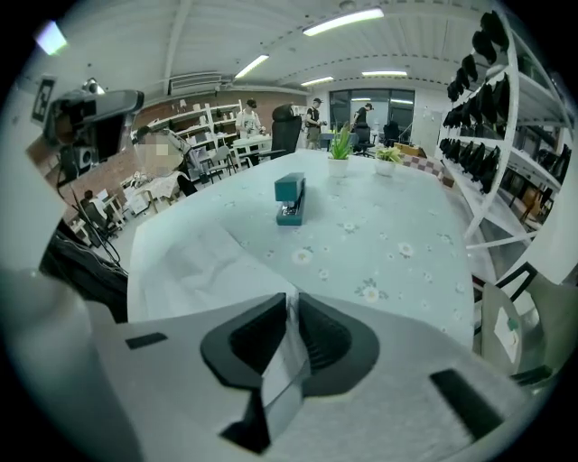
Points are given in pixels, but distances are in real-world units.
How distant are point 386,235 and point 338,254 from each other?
0.261ft

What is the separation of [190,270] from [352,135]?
3.834 metres

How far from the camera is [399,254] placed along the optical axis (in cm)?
13.5

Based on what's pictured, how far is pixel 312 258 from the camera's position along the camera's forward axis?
149 millimetres

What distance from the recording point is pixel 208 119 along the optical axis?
274.4 cm

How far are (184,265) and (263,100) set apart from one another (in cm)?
545.8

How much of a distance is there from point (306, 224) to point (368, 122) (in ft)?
18.374

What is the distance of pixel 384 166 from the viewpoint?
12.12 inches

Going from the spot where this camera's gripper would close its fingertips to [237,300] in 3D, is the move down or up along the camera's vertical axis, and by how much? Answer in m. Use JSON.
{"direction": "down", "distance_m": 0.020}

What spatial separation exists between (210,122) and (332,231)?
439.0 centimetres

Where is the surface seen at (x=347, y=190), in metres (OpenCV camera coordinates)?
(0.120, -0.074, 0.268)

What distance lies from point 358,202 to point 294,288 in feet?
0.621

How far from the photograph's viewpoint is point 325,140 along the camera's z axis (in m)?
3.098

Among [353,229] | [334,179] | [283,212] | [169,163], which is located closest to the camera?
[353,229]

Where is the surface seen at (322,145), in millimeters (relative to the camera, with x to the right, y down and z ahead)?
(872, -2142, 3262)

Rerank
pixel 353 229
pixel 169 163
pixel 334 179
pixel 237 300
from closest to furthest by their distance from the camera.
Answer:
pixel 237 300 → pixel 353 229 → pixel 334 179 → pixel 169 163

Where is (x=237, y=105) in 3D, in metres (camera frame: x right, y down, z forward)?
(-1.536, -3.511, 3.013)

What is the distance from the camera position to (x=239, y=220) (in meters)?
0.223

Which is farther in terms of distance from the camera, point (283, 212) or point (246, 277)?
point (283, 212)

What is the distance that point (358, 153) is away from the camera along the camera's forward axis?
3815mm

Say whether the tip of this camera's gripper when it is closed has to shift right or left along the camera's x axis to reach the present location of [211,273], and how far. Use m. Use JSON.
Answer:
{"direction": "left", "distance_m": 0.086}

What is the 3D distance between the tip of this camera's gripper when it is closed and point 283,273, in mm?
31

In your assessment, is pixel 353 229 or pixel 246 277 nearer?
pixel 246 277

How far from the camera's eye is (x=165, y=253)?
177 millimetres

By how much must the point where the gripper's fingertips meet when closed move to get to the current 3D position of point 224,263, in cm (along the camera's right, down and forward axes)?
(-7.4, -0.6, 4.8)

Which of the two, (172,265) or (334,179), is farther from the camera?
(334,179)

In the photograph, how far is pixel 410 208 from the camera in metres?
0.200
